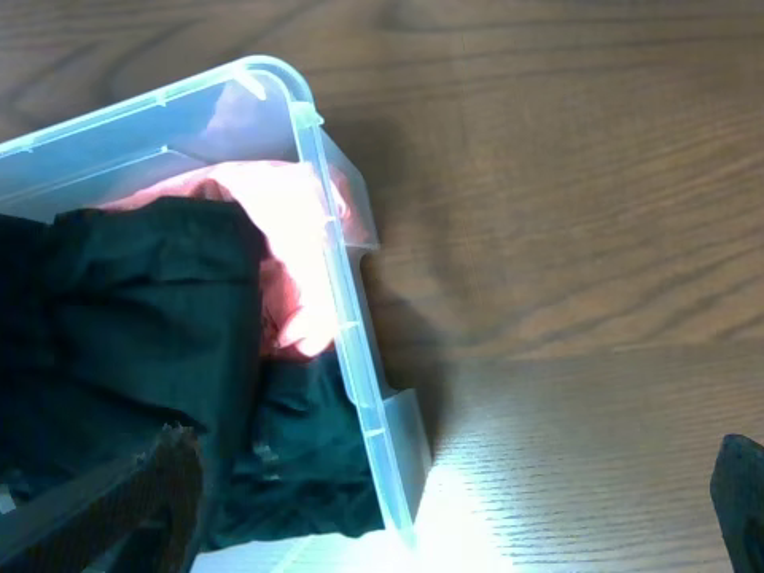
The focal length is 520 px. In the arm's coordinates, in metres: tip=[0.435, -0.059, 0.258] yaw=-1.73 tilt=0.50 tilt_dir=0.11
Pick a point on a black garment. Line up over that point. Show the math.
Black garment: at (300, 491)
Going straight down, the gripper lands at: (514, 353)
Offset right in the picture ~ -0.125 m
Offset up in the picture ~ -0.079 m
Picture right, in the arm's axes = (cos(yaw), sin(yaw)) = (cos(-1.73), sin(-1.73)) = (-0.159, -0.987)
Picture up, in the arm's axes = (-sin(yaw), cos(yaw)) = (0.987, -0.159)
Move = offset right * picture right + offset up * picture up = -0.125 * (-0.159, -0.987) + (-0.079) * (0.987, -0.159) = (-0.058, 0.136) m
Goal = tip + move = (0.435, -0.059) + (-0.058, 0.136) = (0.377, 0.077) m
Distance to move = sqrt((-0.058)**2 + 0.136**2) = 0.148 m
Lined up already (within 0.02 m)? 0.148 >= 0.02, so no
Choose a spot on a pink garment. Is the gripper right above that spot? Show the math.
Pink garment: at (276, 188)
Going straight down, the gripper lands at: (514, 353)
Offset right in the picture ~ -0.134 m
Offset up in the picture ~ 0.100 m
Picture right, in the arm's axes = (cos(yaw), sin(yaw)) = (cos(-1.73), sin(-1.73)) = (-0.159, -0.987)
Picture up, in the arm's axes = (-sin(yaw), cos(yaw)) = (0.987, -0.159)
Move = offset right * picture right + offset up * picture up = -0.134 * (-0.159, -0.987) + 0.100 * (0.987, -0.159) = (0.120, 0.116) m
Goal = tip + move = (0.435, -0.059) + (0.120, 0.116) = (0.555, 0.057) m
Distance to move = sqrt(0.120**2 + 0.116**2) = 0.167 m
Lined up (within 0.02 m)? 0.167 >= 0.02, so no
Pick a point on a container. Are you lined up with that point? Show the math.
Container: at (233, 113)
Going straight down, the gripper lands at: (514, 353)
Offset right in the picture ~ -0.146 m
Offset up in the picture ~ 0.136 m
Picture right, in the arm's axes = (cos(yaw), sin(yaw)) = (cos(-1.73), sin(-1.73)) = (-0.159, -0.987)
Picture up, in the arm's axes = (-sin(yaw), cos(yaw)) = (0.987, -0.159)
Move = offset right * picture right + offset up * picture up = -0.146 * (-0.159, -0.987) + 0.136 * (0.987, -0.159) = (0.157, 0.122) m
Goal = tip + move = (0.435, -0.059) + (0.157, 0.122) = (0.592, 0.063) m
Distance to move = sqrt(0.157**2 + 0.122**2) = 0.199 m
Lined up (within 0.02 m)? 0.199 >= 0.02, so no
